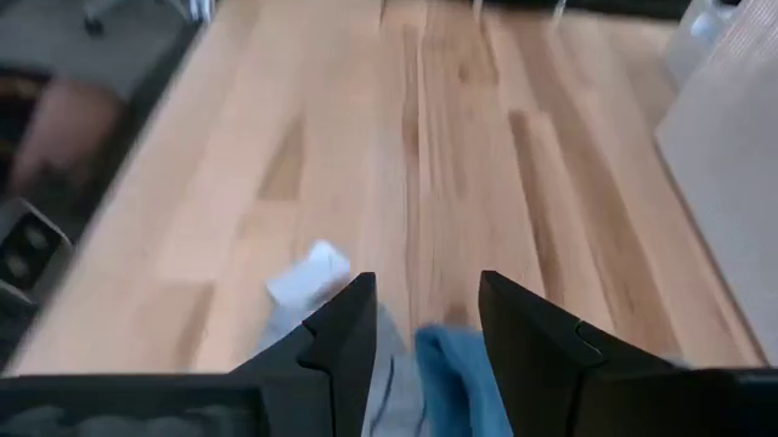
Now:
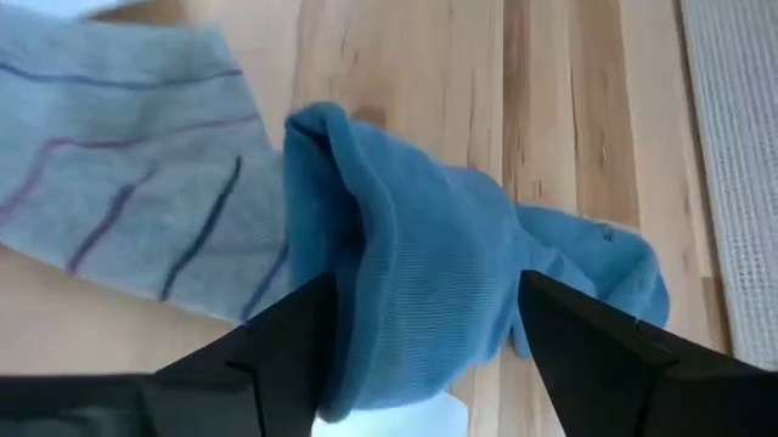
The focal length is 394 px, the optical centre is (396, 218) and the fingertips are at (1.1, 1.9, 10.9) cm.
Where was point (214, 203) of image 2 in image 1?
[386, 388]
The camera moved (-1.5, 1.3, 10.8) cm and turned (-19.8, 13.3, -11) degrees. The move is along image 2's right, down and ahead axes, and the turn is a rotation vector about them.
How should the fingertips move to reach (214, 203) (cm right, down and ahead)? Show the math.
Match in image 1: (386, 388)
Lens distortion: small
With the camera's turn undone = (386, 388) rotated by (19.8, -13.3, 11) degrees = (278, 233)
Disparity in x = 278 − 214 = 64 px
Pixels from centre = 278 − 396 = -118 px
Depth = (focal length × move right − pixels from centre × move ahead) ÷ disparity = (394 × (-1.5) − (-118) × 10.8) ÷ 64 = (-591 − (-1274.4)) ÷ 64 = 683.4 ÷ 64 = 10.7 cm
Right of the camera = (x − centre x) × depth ÷ focal length = (214 − 396) × 10.7 ÷ 394 = -4.9 cm
Down from the camera = (y − centre y) × depth ÷ focal length = (203 − 218) × 10.7 ÷ 394 = -0.4 cm
Offset = (right, down, depth) − fingertips = (-4.9, -0.4, 10.7) − (1.1, 1.9, 10.9) = (-6.0, -2.3, -0.2) cm
Between the fingers? no
